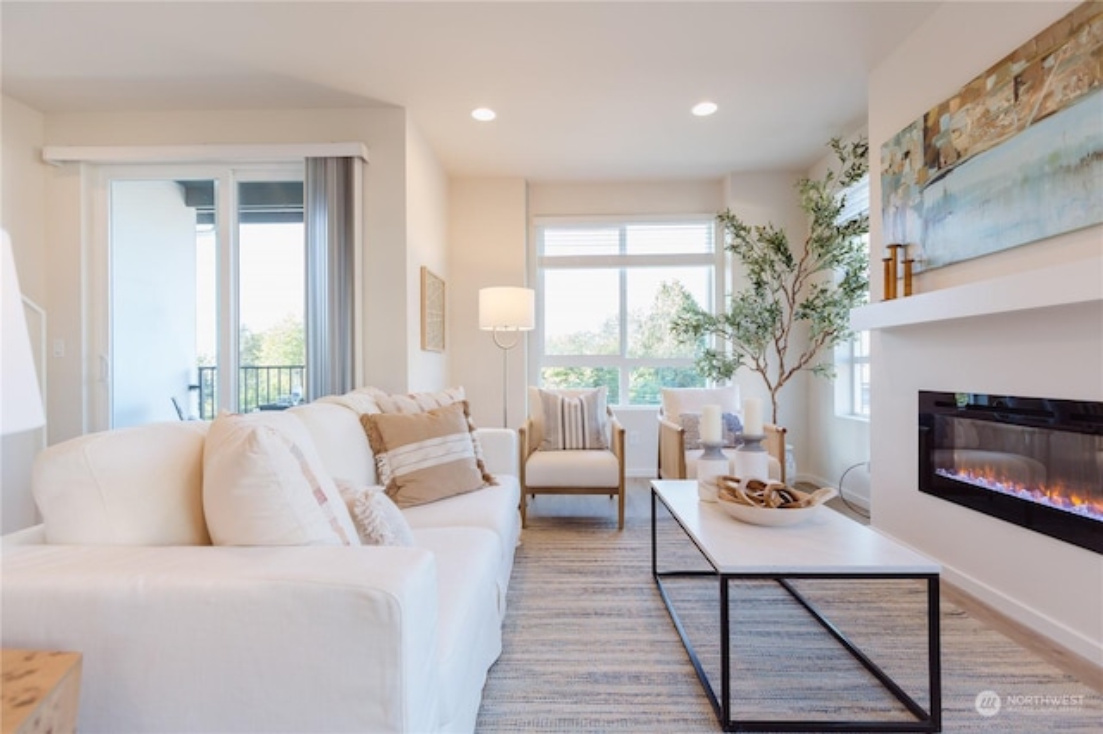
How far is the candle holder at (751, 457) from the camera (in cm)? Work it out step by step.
Opposite edges: (751, 433), (751, 480)
Actual size ≈ 18.7 cm
Size in the image = 480 - 433 = 47 px
Focal length ≈ 490 px
Distance = focal length × actual size / size in the image = 490 × 18.7 / 47 = 195.0 cm
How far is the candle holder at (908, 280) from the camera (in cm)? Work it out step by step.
Opposite edges: (908, 258), (907, 296)
Actual size ≈ 19.7 cm
Size in the image = √((908 - 907)² + (296 - 258)²) = 38 px
Distance = focal length × actual size / size in the image = 490 × 19.7 / 38 = 254.0 cm
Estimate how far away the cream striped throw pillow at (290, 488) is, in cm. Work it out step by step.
Opposite edges: (202, 505), (347, 506)
Actual size ≈ 30.4 cm
Size in the image = √((347 - 202)² + (506 - 505)²) = 145 px
Distance = focal length × actual size / size in the image = 490 × 30.4 / 145 = 102.7 cm
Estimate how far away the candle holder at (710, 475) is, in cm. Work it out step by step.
Opposite edges: (712, 441), (712, 502)
Actual size ≈ 26.1 cm
Size in the image = 502 - 441 = 61 px
Distance = focal length × actual size / size in the image = 490 × 26.1 / 61 = 209.7 cm
